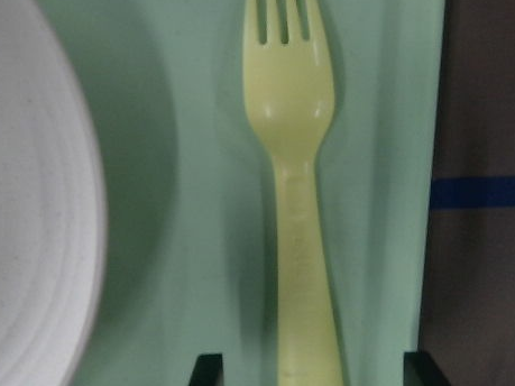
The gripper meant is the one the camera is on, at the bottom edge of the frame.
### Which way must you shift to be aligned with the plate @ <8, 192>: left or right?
Left

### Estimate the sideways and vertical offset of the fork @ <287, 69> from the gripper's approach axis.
Left by 0.8 cm, up by 9.5 cm

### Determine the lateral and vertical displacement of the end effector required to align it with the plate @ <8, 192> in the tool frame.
Left by 9.4 cm, up by 5.8 cm

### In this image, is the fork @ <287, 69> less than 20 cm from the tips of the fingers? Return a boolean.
True

